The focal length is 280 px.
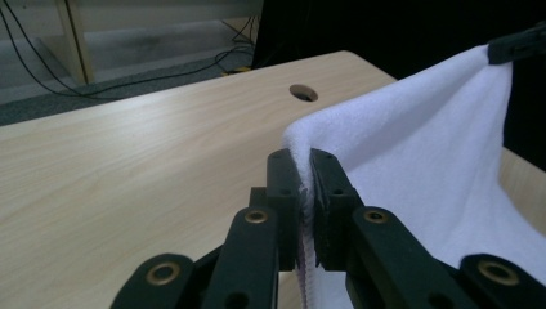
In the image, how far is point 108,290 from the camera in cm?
19.9

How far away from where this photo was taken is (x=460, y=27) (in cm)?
84.0

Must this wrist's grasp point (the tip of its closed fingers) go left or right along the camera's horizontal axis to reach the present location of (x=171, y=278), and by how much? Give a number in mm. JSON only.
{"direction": "left", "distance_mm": 30}

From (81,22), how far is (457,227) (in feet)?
4.728

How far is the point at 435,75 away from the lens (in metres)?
0.233

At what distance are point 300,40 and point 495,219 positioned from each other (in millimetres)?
1141

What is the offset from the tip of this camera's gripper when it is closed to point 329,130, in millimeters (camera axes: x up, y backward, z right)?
(21, -47, 22)

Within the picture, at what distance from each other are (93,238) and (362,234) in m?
0.231

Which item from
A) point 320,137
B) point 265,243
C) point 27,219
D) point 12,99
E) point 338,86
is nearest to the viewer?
point 265,243

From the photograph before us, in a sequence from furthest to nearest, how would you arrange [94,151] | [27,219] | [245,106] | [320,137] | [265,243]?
[245,106]
[94,151]
[27,219]
[320,137]
[265,243]

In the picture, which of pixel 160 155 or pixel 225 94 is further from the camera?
pixel 225 94

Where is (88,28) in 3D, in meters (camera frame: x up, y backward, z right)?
(0.534, -1.175, -0.785)

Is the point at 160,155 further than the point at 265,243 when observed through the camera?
Yes

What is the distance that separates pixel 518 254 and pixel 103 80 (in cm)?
157.9

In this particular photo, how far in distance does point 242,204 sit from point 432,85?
19.8 cm

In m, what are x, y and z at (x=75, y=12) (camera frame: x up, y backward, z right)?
(0.564, -1.095, -0.782)

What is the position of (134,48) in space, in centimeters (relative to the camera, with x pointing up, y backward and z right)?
(61.5, -160.2, -80.0)

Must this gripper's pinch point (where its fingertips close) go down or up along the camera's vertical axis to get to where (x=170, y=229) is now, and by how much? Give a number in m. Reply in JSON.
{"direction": "down", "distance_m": 0.057}

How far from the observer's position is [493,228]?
12.09 inches

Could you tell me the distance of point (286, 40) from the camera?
130.0 cm

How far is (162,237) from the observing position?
235 millimetres

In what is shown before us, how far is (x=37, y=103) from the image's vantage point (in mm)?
1138

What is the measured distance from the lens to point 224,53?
183.7 centimetres

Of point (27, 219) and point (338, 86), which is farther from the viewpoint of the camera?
point (338, 86)

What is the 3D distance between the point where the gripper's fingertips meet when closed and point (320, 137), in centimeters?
4.6

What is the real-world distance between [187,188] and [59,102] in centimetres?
124.6

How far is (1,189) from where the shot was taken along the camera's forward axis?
23.0cm
